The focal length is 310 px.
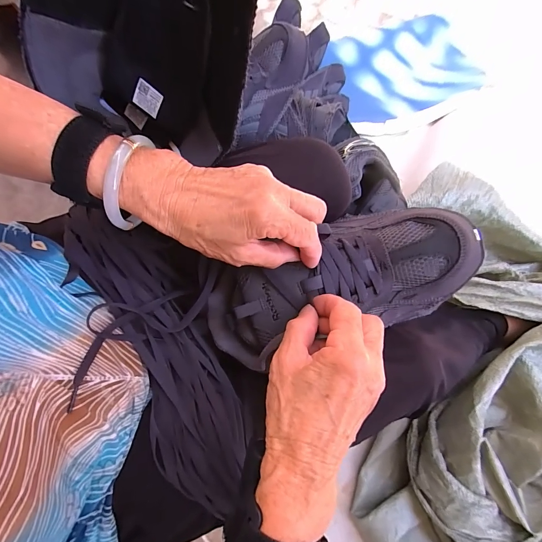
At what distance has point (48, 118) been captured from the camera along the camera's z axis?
0.633 feet

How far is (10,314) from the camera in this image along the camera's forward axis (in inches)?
8.93

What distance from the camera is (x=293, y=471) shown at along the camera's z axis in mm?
175

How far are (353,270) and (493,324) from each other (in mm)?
444

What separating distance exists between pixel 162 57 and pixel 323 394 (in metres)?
0.311

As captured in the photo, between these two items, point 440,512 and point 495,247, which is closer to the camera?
point 440,512

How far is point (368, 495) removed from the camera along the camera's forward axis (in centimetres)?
58.6

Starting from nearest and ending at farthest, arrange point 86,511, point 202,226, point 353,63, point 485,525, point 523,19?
point 202,226, point 86,511, point 485,525, point 353,63, point 523,19

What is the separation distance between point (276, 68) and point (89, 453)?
483mm

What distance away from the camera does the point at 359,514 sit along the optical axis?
0.575 meters

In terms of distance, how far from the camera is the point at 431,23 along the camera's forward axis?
0.824 meters

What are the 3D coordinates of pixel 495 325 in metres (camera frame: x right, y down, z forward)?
(0.402, 0.098, 0.553)

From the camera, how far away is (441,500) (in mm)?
499

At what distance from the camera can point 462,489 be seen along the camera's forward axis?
1.595 ft

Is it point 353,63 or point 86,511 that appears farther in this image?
point 353,63

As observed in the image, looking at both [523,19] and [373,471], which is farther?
[523,19]

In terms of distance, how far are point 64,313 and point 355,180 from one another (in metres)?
0.358

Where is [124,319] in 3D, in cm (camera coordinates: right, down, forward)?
(-13.2, 4.3, 27.8)

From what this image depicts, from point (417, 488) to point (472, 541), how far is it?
3.88 inches

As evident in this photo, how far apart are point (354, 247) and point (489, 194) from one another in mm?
503

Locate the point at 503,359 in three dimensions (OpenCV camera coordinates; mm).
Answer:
(370, 140, 489)

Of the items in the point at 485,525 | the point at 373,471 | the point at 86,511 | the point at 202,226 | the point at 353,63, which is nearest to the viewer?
the point at 202,226

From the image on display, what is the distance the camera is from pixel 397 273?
0.848ft
